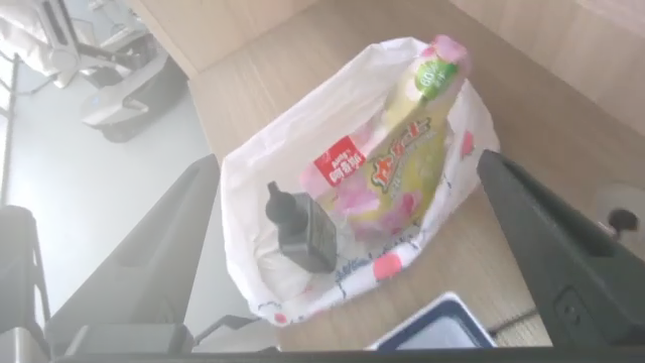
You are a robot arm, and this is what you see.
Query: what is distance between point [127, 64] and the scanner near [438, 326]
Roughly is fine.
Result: 190 centimeters
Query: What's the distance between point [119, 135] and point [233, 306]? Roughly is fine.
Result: 109 centimeters
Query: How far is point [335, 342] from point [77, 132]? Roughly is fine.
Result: 215 centimeters
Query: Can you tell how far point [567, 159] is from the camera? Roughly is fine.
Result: 41 centimeters
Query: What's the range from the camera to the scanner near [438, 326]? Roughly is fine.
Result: 29 centimeters
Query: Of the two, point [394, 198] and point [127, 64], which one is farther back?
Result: Point [127, 64]
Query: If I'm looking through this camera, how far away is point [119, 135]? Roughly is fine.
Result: 166 centimeters
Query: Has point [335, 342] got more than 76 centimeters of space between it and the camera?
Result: No
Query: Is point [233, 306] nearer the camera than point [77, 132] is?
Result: Yes
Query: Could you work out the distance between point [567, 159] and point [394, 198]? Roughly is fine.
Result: 25 centimeters
